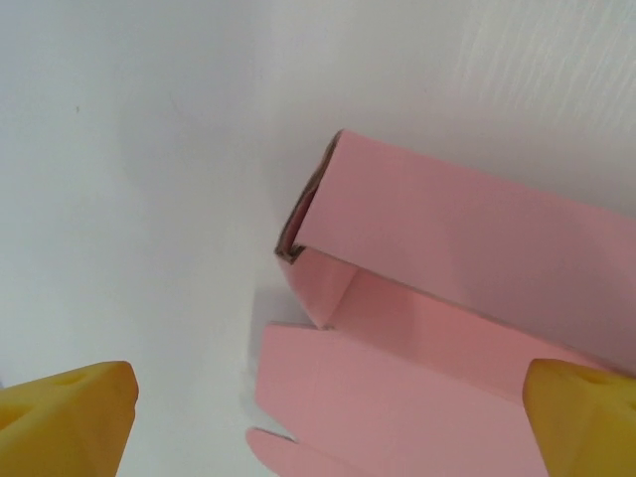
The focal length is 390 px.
From where the picture was taken, the spot at (531,118) is about 14.4 cm away.
The distance from the spot at (243,408) to the spot at (266,218) is 17.3 cm.
In this photo, of the spot at (192,424) and the spot at (295,119), the one closer to the camera is the spot at (295,119).
The camera depth at the spot at (266,218) is 21.2 cm.
